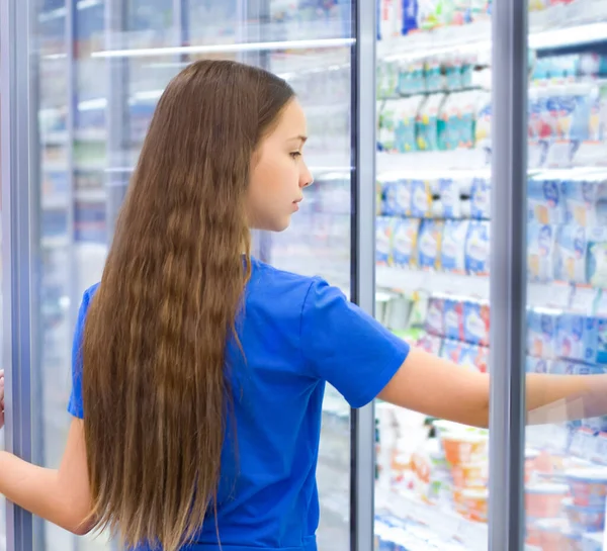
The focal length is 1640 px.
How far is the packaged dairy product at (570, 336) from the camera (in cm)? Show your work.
Endpoints: (570, 312), (570, 359)
Actual size ≈ 5.4 cm
Apparent size = 359 − 312 = 47 px
Depth = focal length × actual size / apparent size = 1640 × 5.4 / 47 = 188.4 cm
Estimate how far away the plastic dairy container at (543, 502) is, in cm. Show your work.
Endpoints: (525, 492), (567, 492)
Actual size ≈ 5.1 cm
Apparent size = 567 − 525 = 42 px
Depth = focal length × actual size / apparent size = 1640 × 5.1 / 42 = 199.1 cm
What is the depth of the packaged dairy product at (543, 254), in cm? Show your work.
Endpoints: (541, 223), (538, 280)
Actual size ≈ 6.8 cm
Apparent size = √((541 − 538)² + (280 − 223)²) = 57 px
Depth = focal length × actual size / apparent size = 1640 × 6.8 / 57 = 195.6 cm
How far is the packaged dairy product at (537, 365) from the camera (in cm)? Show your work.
Endpoints: (525, 362), (551, 364)
Actual size ≈ 3.0 cm
Apparent size = √((551 − 525)² + (364 − 362)²) = 26 px
Depth = focal length × actual size / apparent size = 1640 × 3.0 / 26 = 189.2 cm
